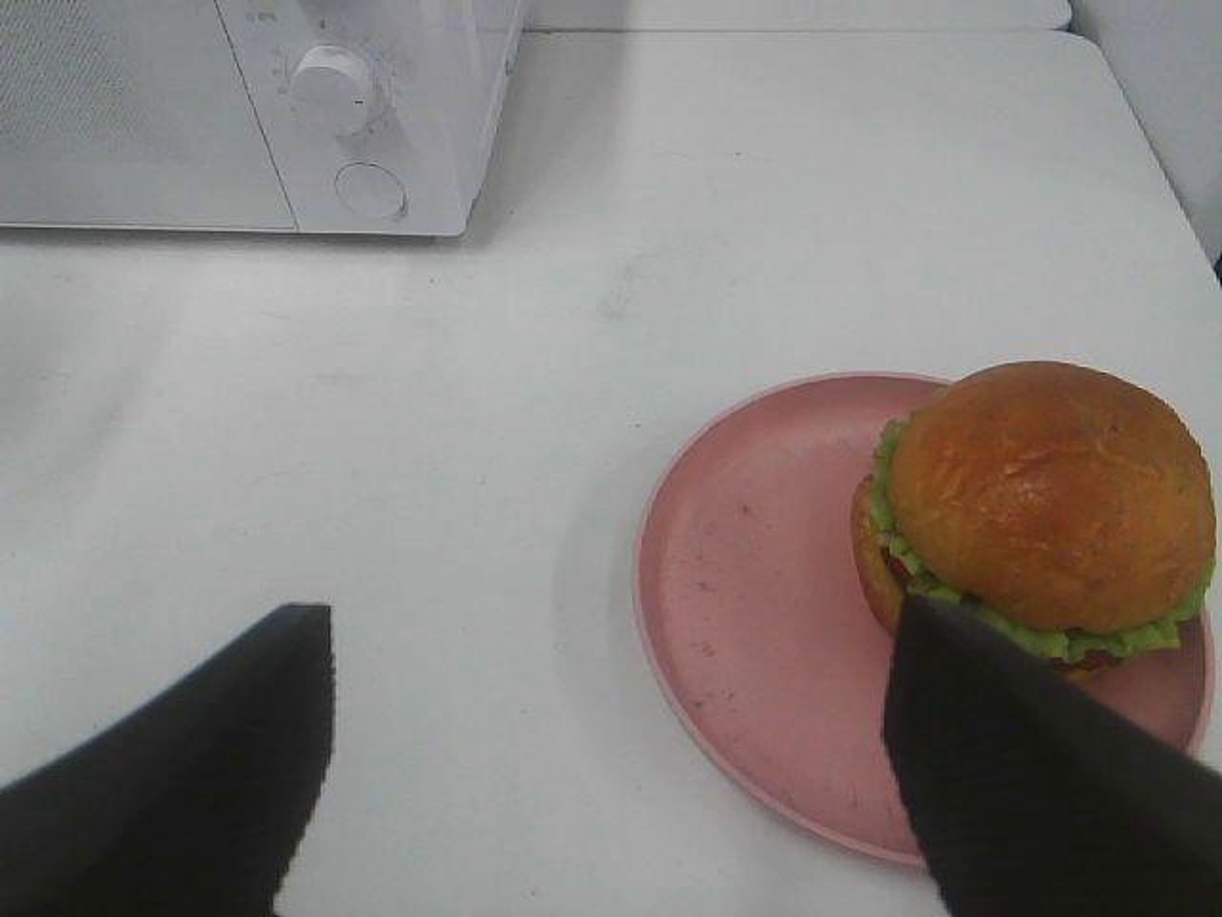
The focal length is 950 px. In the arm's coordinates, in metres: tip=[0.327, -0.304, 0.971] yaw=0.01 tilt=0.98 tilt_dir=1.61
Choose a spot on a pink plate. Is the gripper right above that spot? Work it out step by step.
Pink plate: pixel (764, 612)
Where the gripper would land: below the picture
Offset right in the picture ≈ 0.058 m
Offset up in the picture ≈ 0.115 m
Picture right, in the arm's axes = (cos(yaw), sin(yaw)) = (cos(0.01), sin(0.01)) = (1.000, 0.010)
Picture up, in the arm's axes = (-sin(yaw), cos(yaw)) = (-0.010, 1.000)
Move = offset right · picture right + offset up · picture up = 0.058 · (1.000, 0.010) + 0.115 · (-0.010, 1.000) = (0.057, 0.116) m
New position = tip + move = (0.327, -0.304) + (0.057, 0.116) = (0.384, -0.188) m
Length of the move = √(0.057² + 0.116²) = 0.129 m
Lined up (within 0.02 m)? 0.129 ≥ 0.02, so no
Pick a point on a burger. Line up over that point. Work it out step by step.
Burger: pixel (1045, 507)
Where the gripper would land: below the picture
Offset right in the picture ≈ 0.131 m
Offset up in the picture ≈ 0.104 m
Picture right, in the arm's axes = (cos(yaw), sin(yaw)) = (cos(0.01), sin(0.01)) = (1.000, 0.010)
Picture up, in the arm's axes = (-sin(yaw), cos(yaw)) = (-0.010, 1.000)
Move = offset right · picture right + offset up · picture up = 0.131 · (1.000, 0.010) + 0.104 · (-0.010, 1.000) = (0.130, 0.105) m
New position = tip + move = (0.327, -0.304) + (0.130, 0.105) = (0.457, -0.199) m
Length of the move = √(0.130² + 0.105²) = 0.167 m
Lined up to begin with (within 0.02 m)? 0.167 ≥ 0.02, so no
